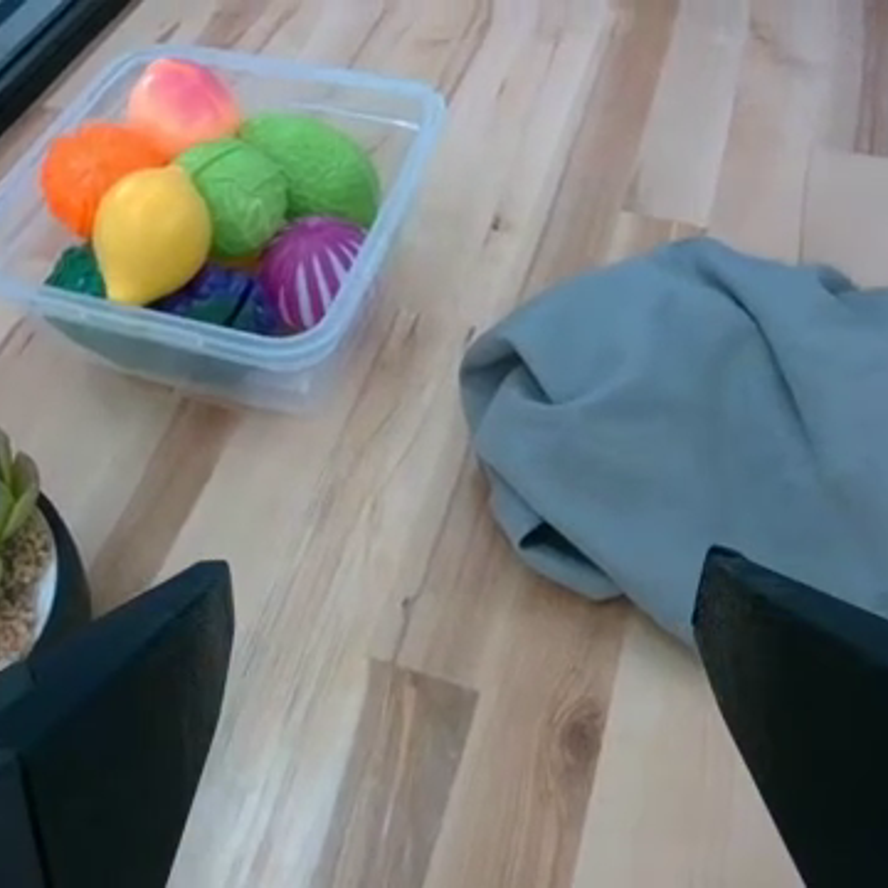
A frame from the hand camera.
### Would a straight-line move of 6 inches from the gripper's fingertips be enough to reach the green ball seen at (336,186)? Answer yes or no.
no

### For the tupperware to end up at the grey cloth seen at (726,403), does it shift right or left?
right

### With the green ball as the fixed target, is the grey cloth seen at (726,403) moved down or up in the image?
up

